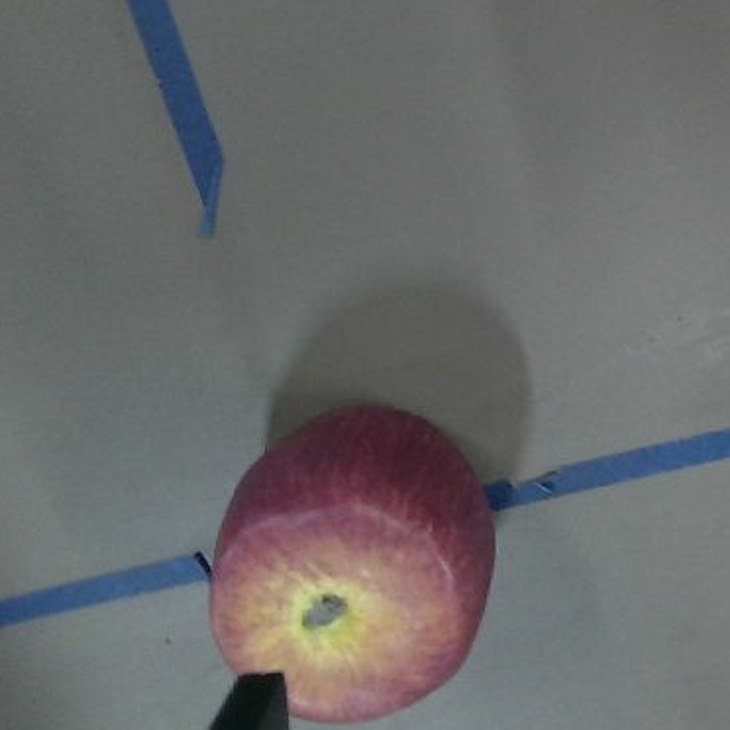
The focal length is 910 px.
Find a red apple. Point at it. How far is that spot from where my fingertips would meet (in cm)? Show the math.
Where the fingertips would meet: at (559, 687), depth ≈ 16.0 cm
Red apple: at (356, 536), depth ≈ 21.6 cm
Forward = object depth − fingertip depth = 21.6 − 16.0 = 5.6 cm
Right of the fingertips ≈ -4.4 cm
Down from the fingertips ≈ -1.6 cm
Straight-line distance = √(forward² + right² + down²) = √(5.6² + (-4.4)² + (-1.6)²) = 7.3 cm
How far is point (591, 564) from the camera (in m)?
0.29
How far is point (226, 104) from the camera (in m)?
0.24
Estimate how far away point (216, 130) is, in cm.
23.9
